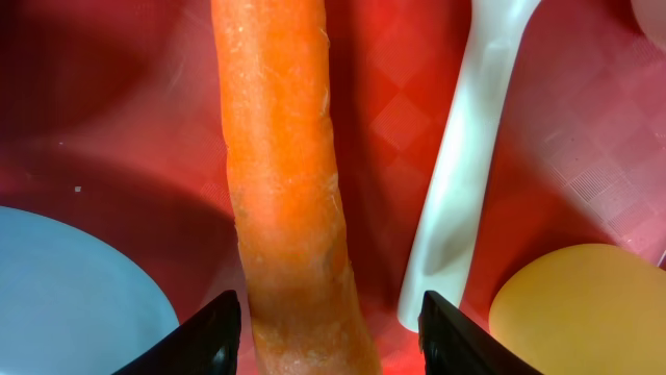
If the gripper moved a little to the right in this view, would it get closer to the yellow cup?
Options: yes | no
yes
Working left-to-right across the frame, which of the orange carrot and the yellow cup gets handled last, the yellow cup or the orange carrot?
Options: the orange carrot | the yellow cup
the yellow cup
Turn the image a quarter turn counterclockwise. Which of the orange carrot or the yellow cup would then be further left?
Options: the yellow cup | the orange carrot
the orange carrot
